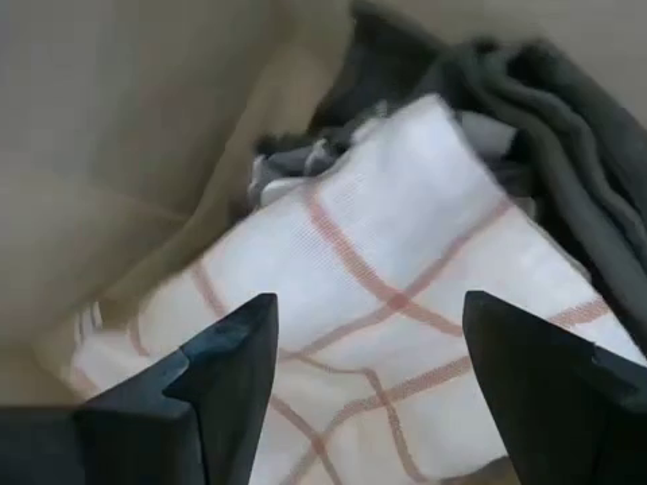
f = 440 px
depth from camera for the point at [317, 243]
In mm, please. approximately 186 mm
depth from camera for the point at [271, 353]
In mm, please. approximately 95 mm
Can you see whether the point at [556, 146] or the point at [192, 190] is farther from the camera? the point at [192, 190]
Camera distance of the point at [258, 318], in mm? approximately 87 mm
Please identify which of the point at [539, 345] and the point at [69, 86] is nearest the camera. the point at [539, 345]
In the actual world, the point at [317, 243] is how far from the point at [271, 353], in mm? approximately 94 mm
